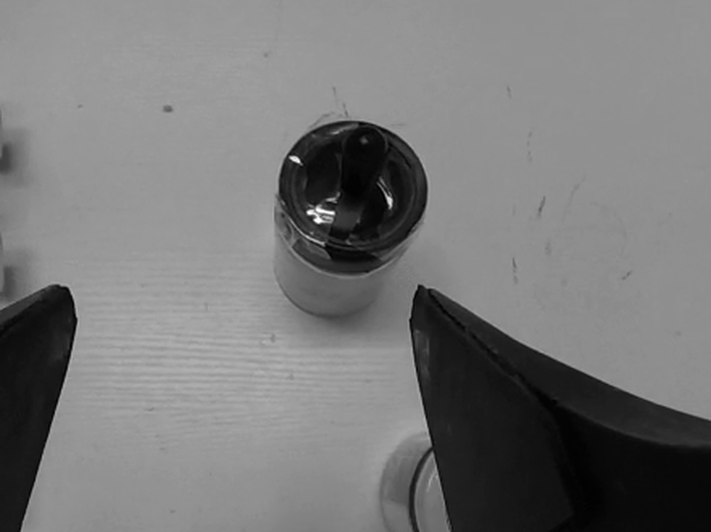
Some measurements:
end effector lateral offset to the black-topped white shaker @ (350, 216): right: 1.5 inches
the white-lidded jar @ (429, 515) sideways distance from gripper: right: 2.6 inches
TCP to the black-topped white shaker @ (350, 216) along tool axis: 3.3 inches
